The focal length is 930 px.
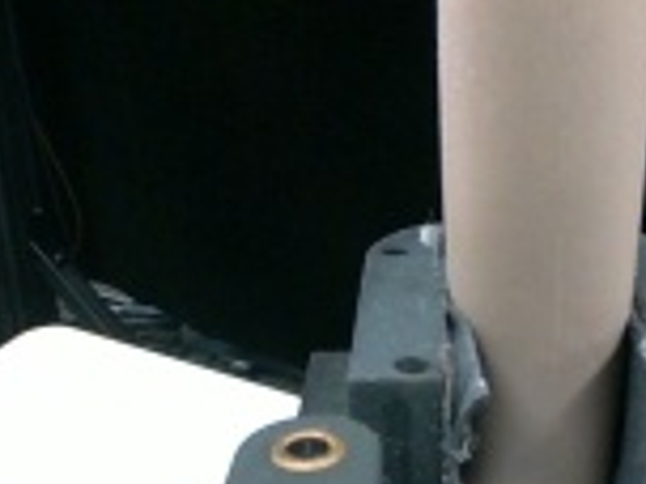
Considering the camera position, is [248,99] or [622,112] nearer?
[622,112]

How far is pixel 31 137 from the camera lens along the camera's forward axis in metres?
1.48

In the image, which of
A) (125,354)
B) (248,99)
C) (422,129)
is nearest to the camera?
(125,354)

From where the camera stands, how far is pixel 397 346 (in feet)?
0.29

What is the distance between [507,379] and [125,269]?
5.016 ft

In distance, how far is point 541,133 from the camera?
3.23 inches

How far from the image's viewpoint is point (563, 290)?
88 millimetres

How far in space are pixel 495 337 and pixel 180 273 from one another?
1453mm

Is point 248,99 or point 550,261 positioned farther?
point 248,99

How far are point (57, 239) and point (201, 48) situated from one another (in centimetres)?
45.3

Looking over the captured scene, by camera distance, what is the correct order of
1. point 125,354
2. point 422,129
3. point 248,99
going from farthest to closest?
point 248,99
point 422,129
point 125,354

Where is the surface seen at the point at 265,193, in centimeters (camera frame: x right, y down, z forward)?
(-7.9, -7.1, 136.9)

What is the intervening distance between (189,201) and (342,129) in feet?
1.03

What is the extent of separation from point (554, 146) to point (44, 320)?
1.58m

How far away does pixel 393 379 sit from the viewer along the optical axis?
0.08 meters

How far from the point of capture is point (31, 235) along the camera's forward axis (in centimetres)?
152.5

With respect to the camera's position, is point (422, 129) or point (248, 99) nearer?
point (422, 129)

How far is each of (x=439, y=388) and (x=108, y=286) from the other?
158.3 cm

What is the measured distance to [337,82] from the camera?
123.4 cm

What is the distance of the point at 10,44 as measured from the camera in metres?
1.41

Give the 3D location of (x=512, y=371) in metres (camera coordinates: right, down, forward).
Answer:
(0.019, 0.013, 0.092)

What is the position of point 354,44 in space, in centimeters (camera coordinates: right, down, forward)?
(4.4, -25.5, 119.8)

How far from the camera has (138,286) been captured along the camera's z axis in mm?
1585
